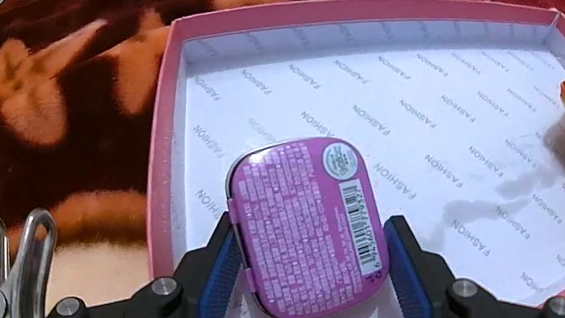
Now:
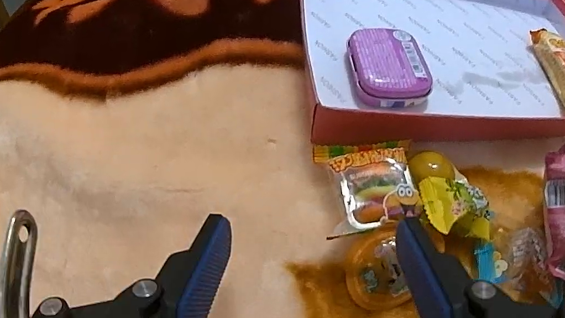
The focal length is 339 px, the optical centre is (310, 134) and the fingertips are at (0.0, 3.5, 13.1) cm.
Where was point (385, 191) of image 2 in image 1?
out of view
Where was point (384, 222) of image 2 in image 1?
out of view
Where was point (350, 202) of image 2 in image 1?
out of view
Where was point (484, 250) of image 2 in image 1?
out of view
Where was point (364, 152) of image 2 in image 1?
out of view
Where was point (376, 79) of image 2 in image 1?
[289, 302]
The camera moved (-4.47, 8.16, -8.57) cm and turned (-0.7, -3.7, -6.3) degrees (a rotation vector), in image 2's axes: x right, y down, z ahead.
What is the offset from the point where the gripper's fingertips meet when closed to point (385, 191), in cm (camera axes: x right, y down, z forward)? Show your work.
Match in image 1: out of view, so can't triangulate
Depth by eye ~ 14.8 cm
Right of the camera = (x - centre x) * depth / focal length = (385 - 310) * 14.8 / 339 = 3.3 cm
Down from the camera = (y - centre y) * depth / focal length = (191 - 134) * 14.8 / 339 = 2.5 cm
From the fingertips = (right, down, depth) - fingertips = (3.3, 2.5, 14.8) - (0.0, 3.5, 13.1) = (3.3, -1.0, 1.7) cm
Between the fingers? no
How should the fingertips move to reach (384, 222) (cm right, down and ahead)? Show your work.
Match in image 1: out of view, so can't triangulate
Depth by eye ~ 14.0 cm
Right of the camera ~ 3.2 cm
Down from the camera ~ 3.7 cm
From the fingertips = (right, down, depth) - fingertips = (3.2, 3.7, 14.0) - (0.0, 3.5, 13.1) = (3.2, 0.2, 0.9) cm
Between the fingers? maybe
